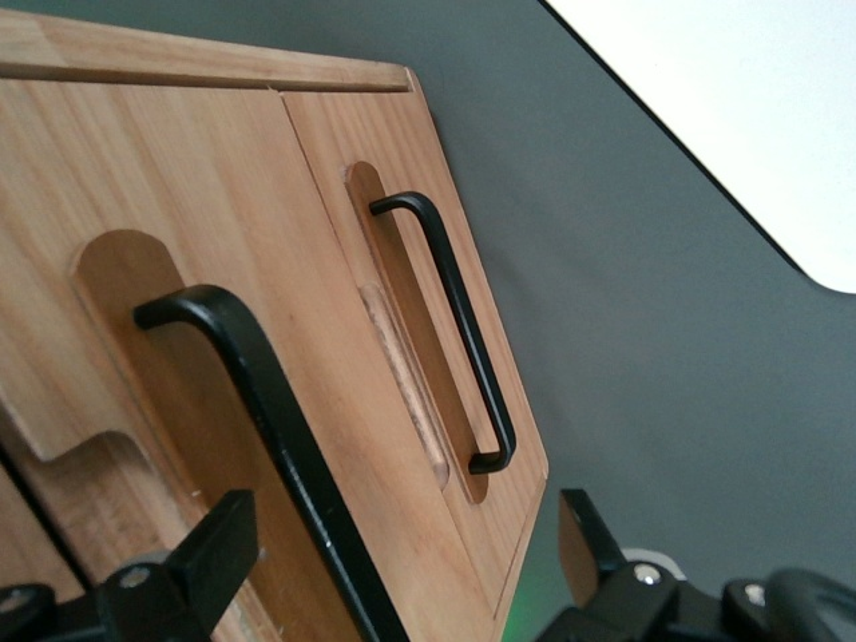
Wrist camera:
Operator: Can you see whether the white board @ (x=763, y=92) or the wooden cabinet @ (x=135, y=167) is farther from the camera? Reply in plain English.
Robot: The white board is the farther one.
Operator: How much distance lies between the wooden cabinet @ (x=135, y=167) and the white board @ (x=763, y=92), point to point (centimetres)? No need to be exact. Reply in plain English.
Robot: It comes to 32 centimeters.
